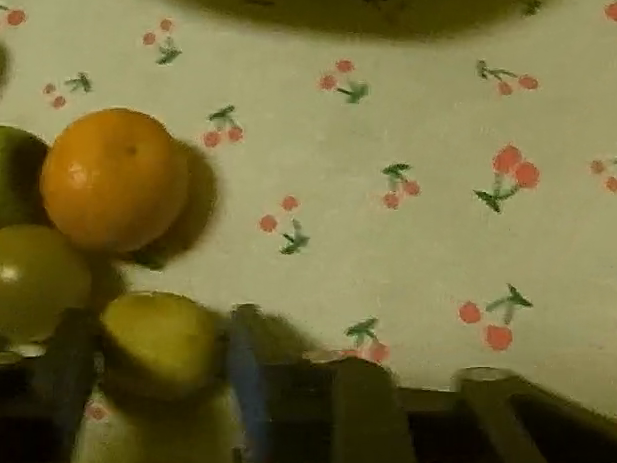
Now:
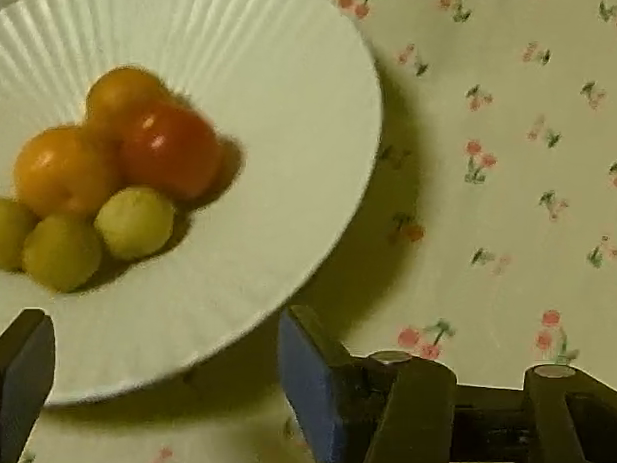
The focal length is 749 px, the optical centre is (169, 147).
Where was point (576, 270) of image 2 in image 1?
out of view
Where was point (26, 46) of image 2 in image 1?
out of view
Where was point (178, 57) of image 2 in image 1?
out of view
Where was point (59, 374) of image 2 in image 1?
out of view
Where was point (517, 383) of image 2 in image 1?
out of view
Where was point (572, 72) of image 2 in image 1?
out of view
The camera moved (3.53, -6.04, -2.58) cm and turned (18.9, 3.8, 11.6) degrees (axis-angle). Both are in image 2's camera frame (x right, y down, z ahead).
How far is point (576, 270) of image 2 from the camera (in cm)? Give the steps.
Same point in image 1: out of view, so can't triangulate
Estimated depth ≈ 22.2 cm
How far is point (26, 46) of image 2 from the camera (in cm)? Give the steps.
Same point in image 1: out of view, so can't triangulate
Estimated depth ≈ 34.2 cm
